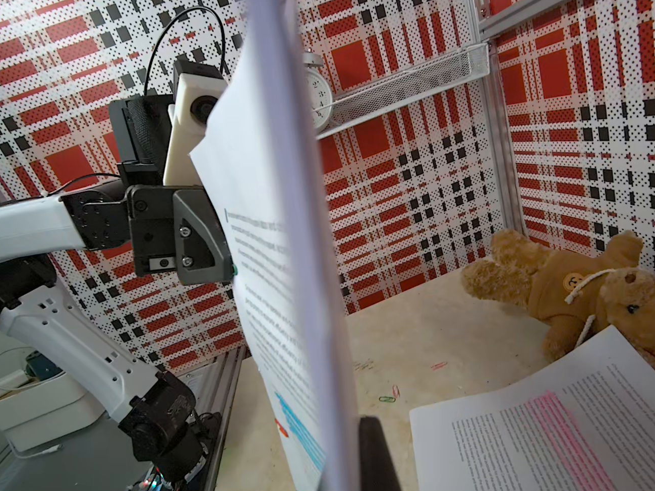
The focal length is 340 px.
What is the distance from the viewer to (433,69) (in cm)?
68.7

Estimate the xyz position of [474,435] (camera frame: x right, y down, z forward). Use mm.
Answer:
(190, 228, 414)

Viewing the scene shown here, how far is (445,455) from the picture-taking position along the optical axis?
407mm

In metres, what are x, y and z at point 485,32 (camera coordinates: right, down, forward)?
(0.335, -0.418, 0.699)

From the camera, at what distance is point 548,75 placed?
23.71 inches

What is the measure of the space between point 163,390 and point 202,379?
293mm

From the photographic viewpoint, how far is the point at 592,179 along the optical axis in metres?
0.586

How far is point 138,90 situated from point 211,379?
566mm

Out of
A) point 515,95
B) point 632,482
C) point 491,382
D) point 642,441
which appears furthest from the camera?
point 515,95

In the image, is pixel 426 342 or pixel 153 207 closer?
pixel 153 207

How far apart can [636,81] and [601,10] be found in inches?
4.32

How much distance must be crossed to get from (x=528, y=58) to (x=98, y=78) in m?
0.819

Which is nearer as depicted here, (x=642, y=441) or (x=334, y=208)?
(x=642, y=441)

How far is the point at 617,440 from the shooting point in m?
0.337

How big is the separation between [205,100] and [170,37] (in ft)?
1.834

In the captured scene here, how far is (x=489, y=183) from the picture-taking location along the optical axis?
807mm

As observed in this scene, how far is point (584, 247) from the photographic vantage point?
26.05 inches

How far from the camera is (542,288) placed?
0.505 m

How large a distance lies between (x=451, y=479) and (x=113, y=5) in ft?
2.892

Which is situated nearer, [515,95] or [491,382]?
[491,382]

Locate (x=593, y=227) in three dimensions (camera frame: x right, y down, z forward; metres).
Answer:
(0.523, -0.033, 0.623)

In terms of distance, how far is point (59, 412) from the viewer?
2.520ft

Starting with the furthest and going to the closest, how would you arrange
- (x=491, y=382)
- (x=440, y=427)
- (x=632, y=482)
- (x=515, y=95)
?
(x=515, y=95), (x=491, y=382), (x=440, y=427), (x=632, y=482)
